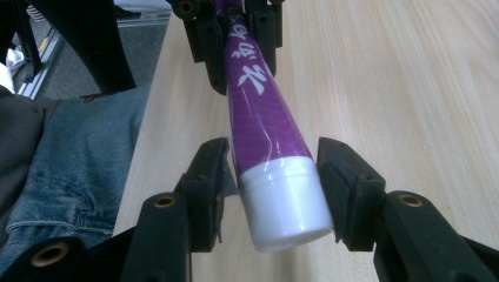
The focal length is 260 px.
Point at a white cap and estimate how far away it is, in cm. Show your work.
Position in the image: (288, 214)
Endpoints: (246, 215), (322, 191)
Size in the image = √((322 − 246)² + (215 − 191)²) = 80 px
True size ≈ 2.1 cm
Distance from the camera = focal length × true size / size in the image = 260 × 2.1 / 80 = 6.8 cm
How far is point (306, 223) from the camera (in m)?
0.070
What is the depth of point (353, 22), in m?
0.215
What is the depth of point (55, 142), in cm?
23.8
